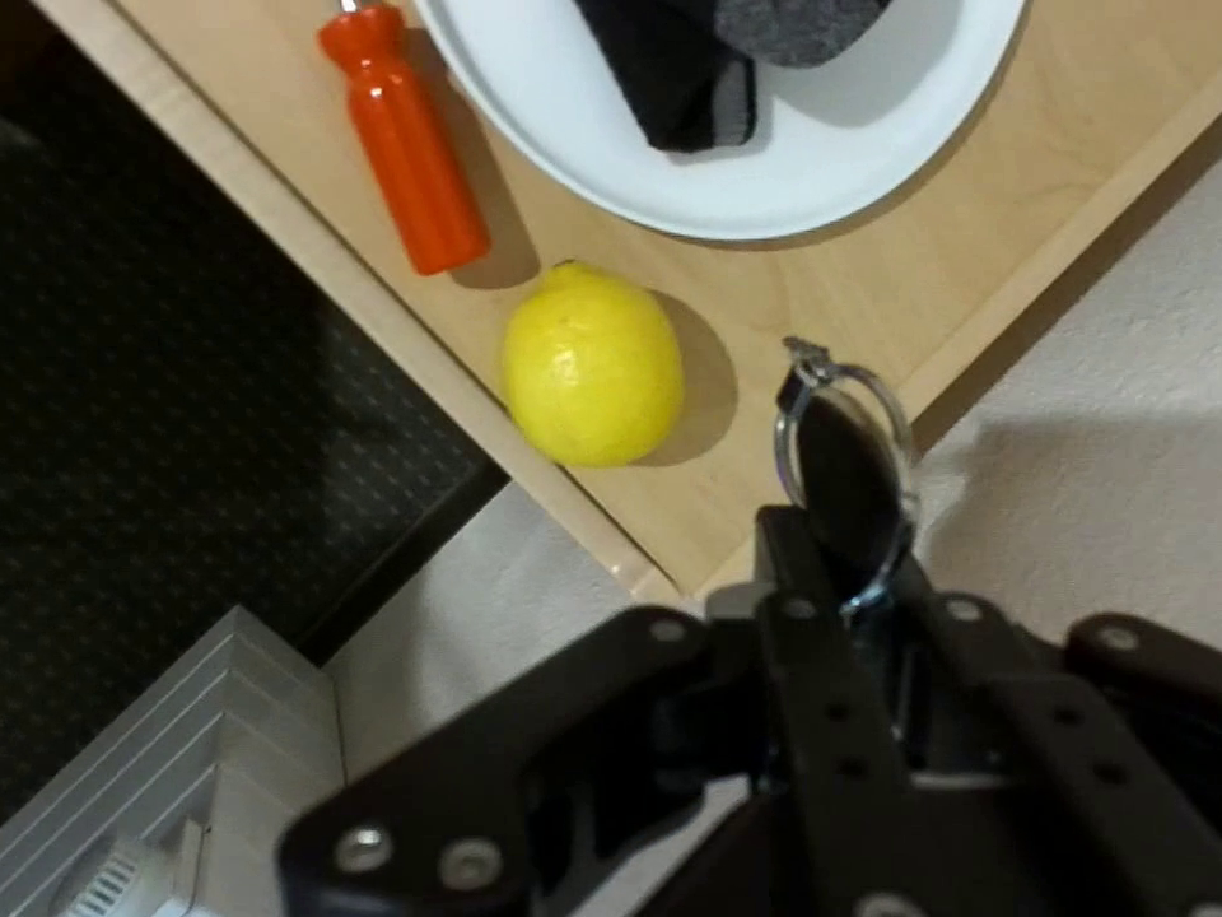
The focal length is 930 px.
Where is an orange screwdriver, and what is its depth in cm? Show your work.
Location: (413, 153)
Opposite edges: (363, 149), (442, 117)
Size in the image = √((442 − 363)² + (149 − 117)²) = 85 px
Actual size ≈ 2.8 cm
Distance = focal length × actual size ÷ size in the image = 930 × 2.8 ÷ 85 = 30.6 cm
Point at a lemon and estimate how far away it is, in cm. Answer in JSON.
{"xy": [593, 367], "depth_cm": 32.1}
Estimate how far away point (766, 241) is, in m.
0.394
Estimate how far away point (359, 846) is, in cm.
8.3
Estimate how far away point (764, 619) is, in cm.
12.5
